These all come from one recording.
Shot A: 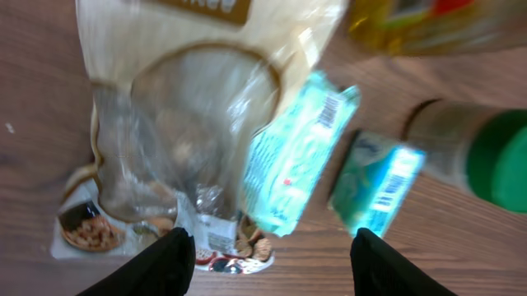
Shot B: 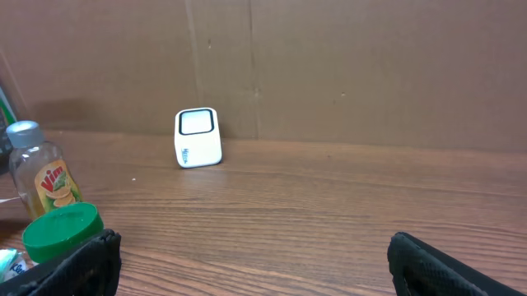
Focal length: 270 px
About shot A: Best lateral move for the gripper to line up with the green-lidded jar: right.
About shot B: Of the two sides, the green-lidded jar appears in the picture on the left.
